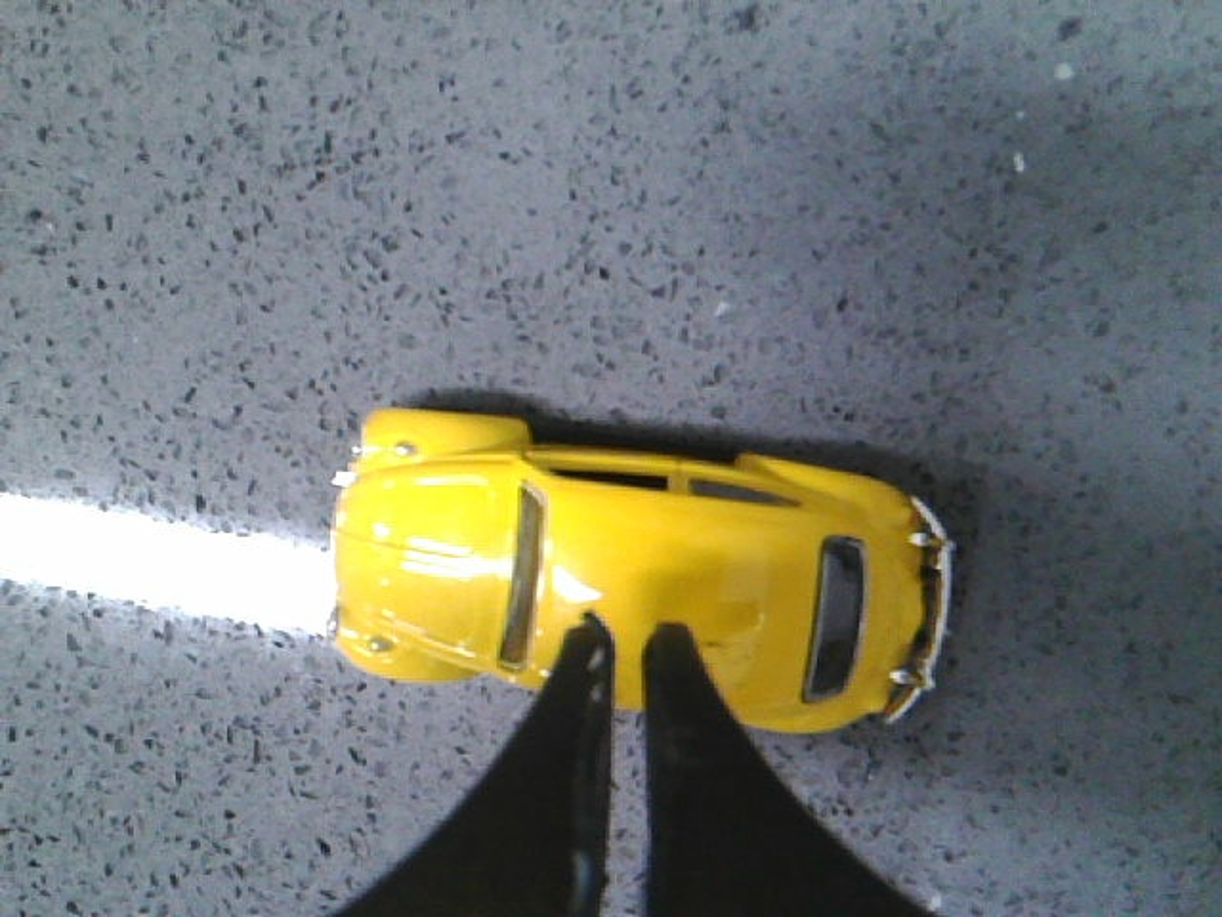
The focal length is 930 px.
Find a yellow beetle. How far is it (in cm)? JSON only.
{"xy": [478, 535], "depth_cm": 14.8}
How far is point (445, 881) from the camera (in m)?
0.067
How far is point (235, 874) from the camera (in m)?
0.179
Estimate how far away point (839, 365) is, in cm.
17.6
